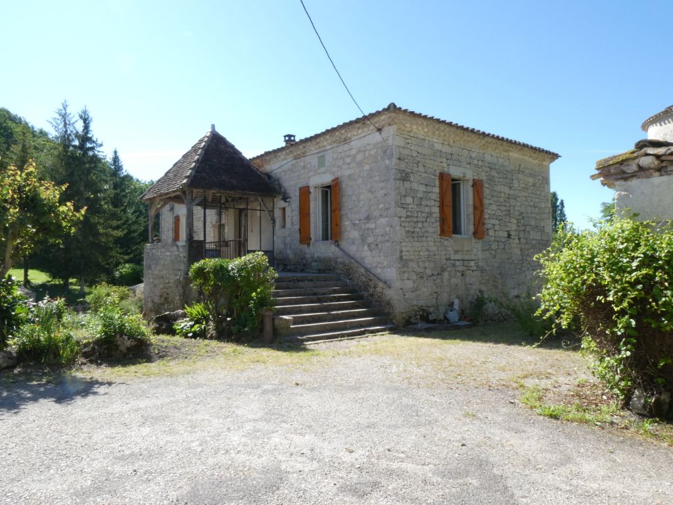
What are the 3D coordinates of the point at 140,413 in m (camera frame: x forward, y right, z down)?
(4.21, -1.88, 1.54)

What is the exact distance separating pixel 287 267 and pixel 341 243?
230cm

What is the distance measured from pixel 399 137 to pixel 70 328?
7.68m

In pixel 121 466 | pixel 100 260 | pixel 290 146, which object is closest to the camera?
pixel 121 466

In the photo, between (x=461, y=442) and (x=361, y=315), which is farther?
(x=361, y=315)

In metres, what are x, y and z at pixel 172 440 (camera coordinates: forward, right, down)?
(3.53, -1.31, 1.51)

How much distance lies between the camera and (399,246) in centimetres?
1016

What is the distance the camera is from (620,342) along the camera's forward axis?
3.95m

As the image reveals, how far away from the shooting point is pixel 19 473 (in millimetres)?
2973

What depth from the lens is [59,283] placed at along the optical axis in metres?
26.5

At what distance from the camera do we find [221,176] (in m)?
12.0

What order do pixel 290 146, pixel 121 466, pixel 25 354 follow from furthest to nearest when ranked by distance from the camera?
pixel 290 146
pixel 25 354
pixel 121 466

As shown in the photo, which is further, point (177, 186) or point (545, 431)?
point (177, 186)

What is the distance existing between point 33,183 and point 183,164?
20.5 ft

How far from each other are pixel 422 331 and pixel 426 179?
3.68 meters

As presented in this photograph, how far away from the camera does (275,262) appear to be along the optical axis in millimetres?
13562

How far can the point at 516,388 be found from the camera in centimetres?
518

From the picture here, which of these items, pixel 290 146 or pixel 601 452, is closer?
pixel 601 452

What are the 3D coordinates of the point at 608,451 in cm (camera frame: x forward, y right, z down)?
(336, 208, 152)

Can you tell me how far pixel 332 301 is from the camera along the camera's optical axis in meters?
10.3

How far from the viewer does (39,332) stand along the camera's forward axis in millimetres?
6176

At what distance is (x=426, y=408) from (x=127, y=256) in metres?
28.1

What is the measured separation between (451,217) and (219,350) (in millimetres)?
6882
